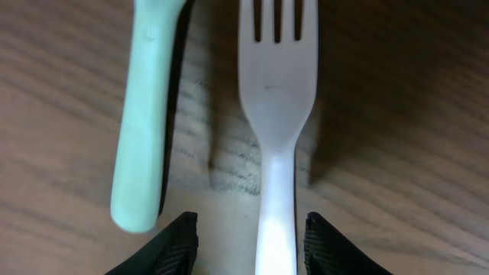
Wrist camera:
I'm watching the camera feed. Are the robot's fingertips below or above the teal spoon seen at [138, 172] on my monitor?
below
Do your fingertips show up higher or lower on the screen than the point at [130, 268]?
higher
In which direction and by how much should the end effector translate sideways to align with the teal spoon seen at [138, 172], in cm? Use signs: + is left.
4.3
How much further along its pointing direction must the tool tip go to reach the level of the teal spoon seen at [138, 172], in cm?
1.5
